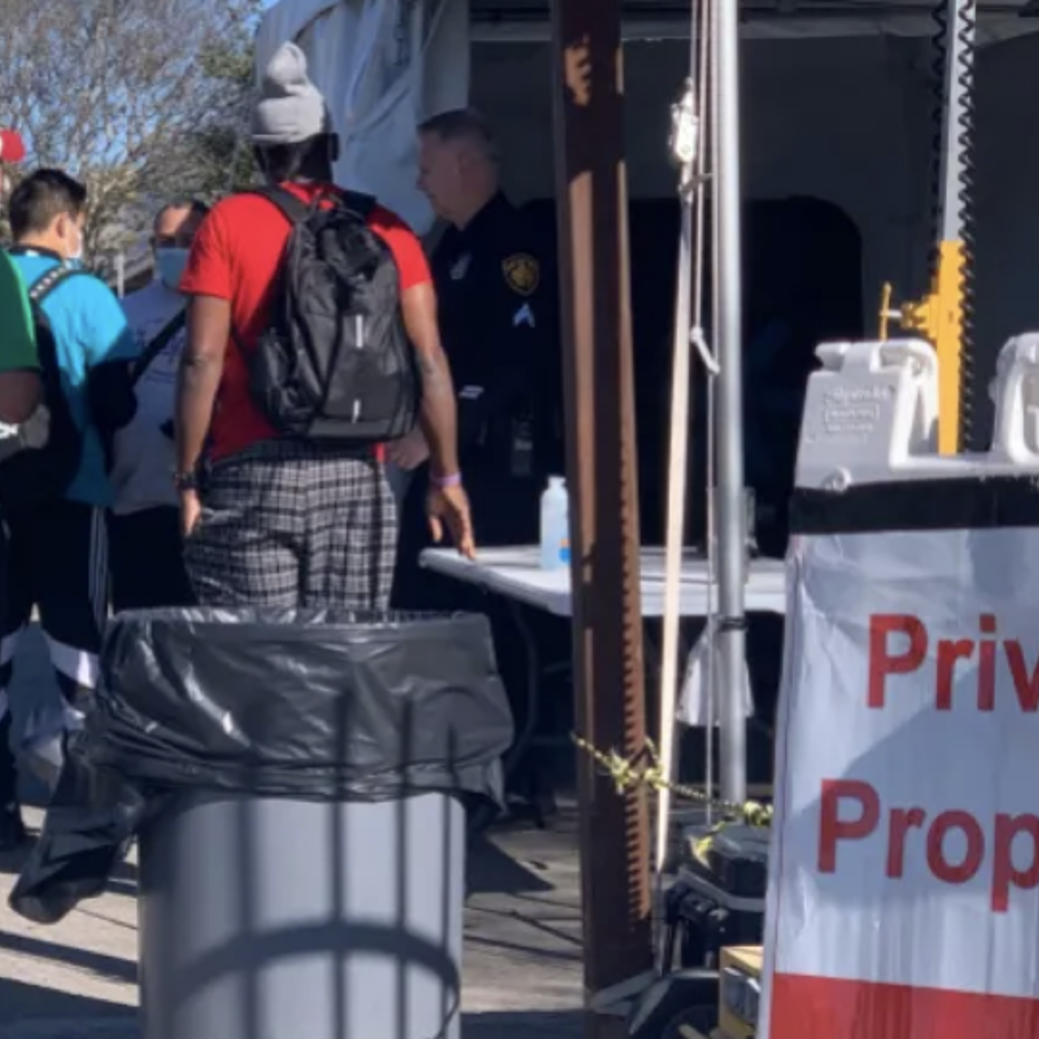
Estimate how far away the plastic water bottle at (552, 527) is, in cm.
649.2
